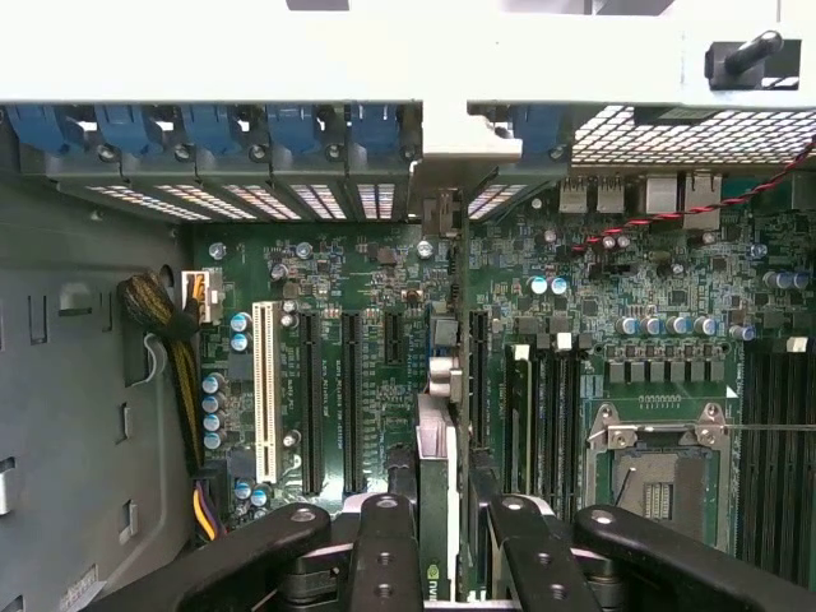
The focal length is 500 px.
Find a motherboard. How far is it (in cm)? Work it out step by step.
Position in the image: (639, 369)
Endpoints: (203, 403), (806, 385)
Apparent size = √((806 − 203)² + (403 − 385)²) = 603 px
Actual size ≈ 30.4 cm
Depth = focal length × actual size / apparent size = 500 × 30.4 / 603 = 25.2 cm
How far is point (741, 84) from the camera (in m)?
0.099
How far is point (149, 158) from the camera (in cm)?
13.3
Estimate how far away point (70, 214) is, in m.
0.156
